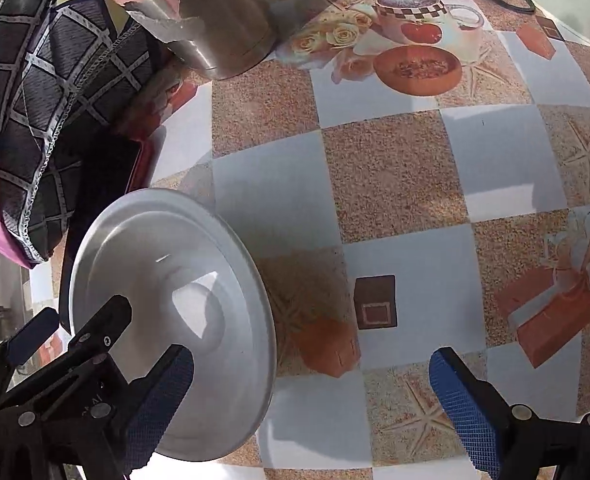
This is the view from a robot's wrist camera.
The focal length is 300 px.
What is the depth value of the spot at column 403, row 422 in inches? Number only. 4.8
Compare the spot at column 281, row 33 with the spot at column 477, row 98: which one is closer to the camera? spot at column 477, row 98
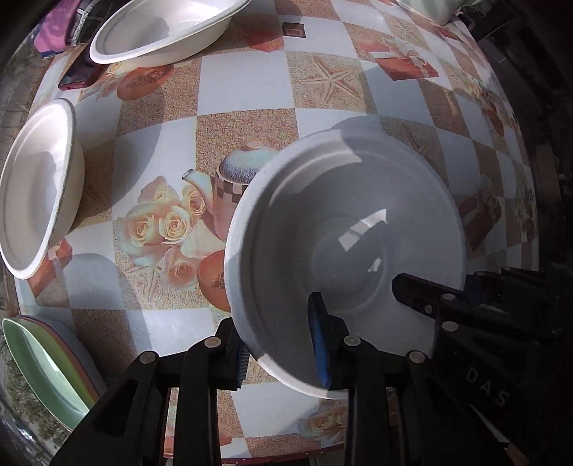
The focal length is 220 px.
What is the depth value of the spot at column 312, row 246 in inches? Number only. 5.3
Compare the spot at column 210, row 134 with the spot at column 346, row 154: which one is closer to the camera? spot at column 346, row 154
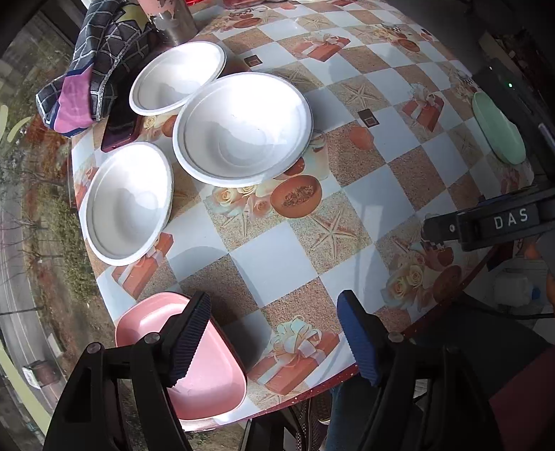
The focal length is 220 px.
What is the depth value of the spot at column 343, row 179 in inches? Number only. 8.3
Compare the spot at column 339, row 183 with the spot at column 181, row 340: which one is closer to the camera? spot at column 181, row 340
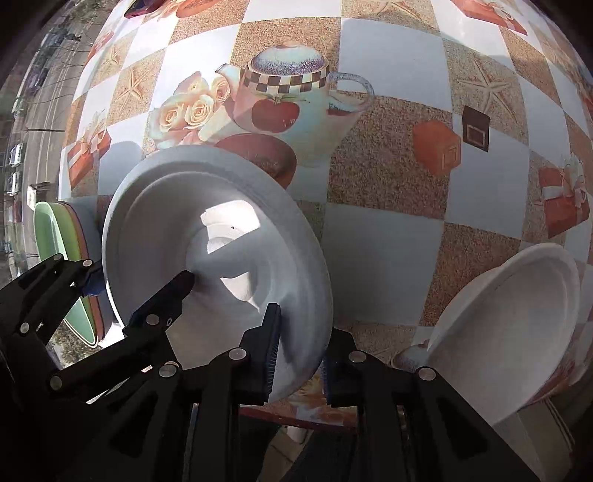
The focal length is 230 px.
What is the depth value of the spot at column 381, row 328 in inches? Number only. 4.9
